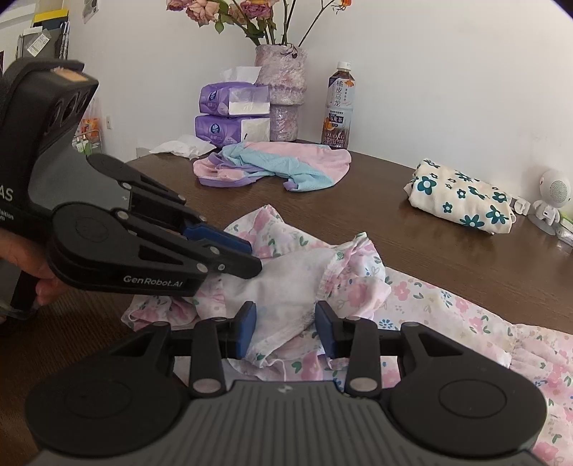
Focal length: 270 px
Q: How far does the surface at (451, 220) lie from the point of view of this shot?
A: 32.5 cm.
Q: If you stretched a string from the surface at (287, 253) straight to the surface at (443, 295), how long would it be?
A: 12.6 cm.
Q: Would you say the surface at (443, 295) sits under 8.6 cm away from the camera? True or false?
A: False.
